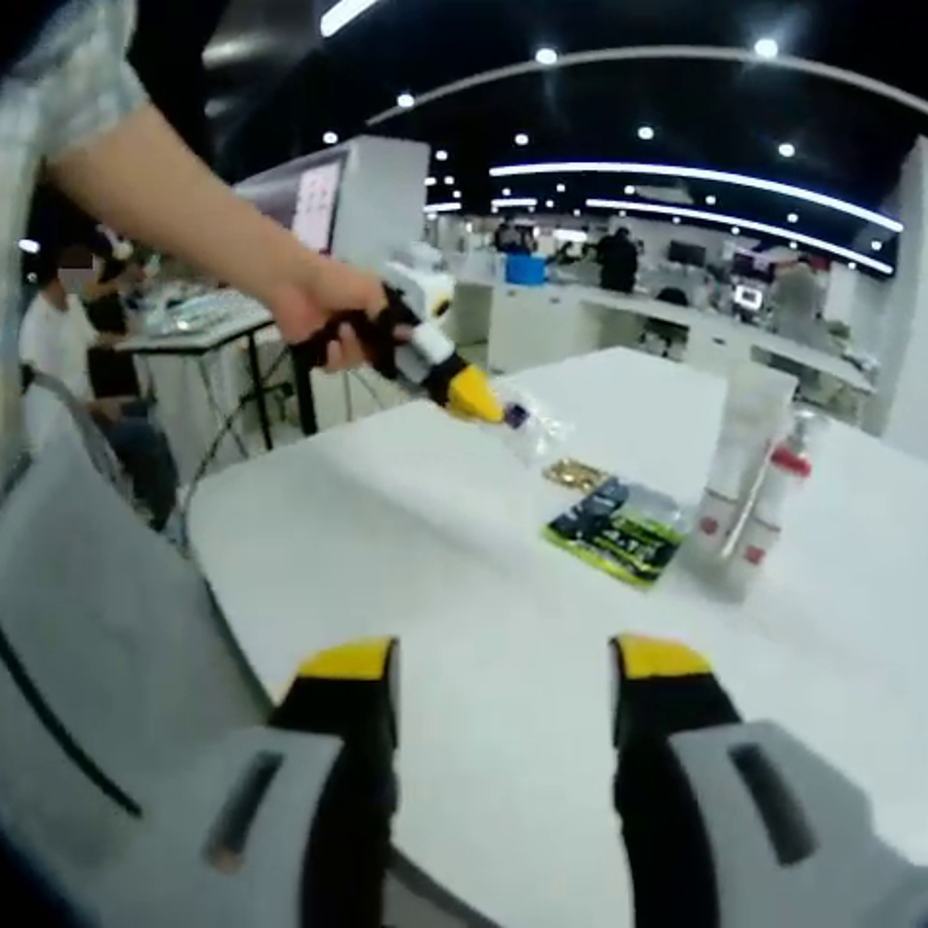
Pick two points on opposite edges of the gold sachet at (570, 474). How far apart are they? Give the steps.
True size ≈ 6.0 cm
Opposite edges: (550, 466), (596, 484)
Apparent size = √((596 - 550)² + (484 - 466)²) = 49 px
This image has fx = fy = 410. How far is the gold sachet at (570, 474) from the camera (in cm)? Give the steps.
Distance = focal length × true size / apparent size = 410 × 6.0 / 49 = 50.2 cm
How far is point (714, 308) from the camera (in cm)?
338.3
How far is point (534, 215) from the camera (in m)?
5.092
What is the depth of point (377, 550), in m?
0.333
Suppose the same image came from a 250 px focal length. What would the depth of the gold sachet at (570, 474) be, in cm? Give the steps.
Distance = focal length × true size / apparent size = 250 × 6.0 / 49 = 30.6 cm
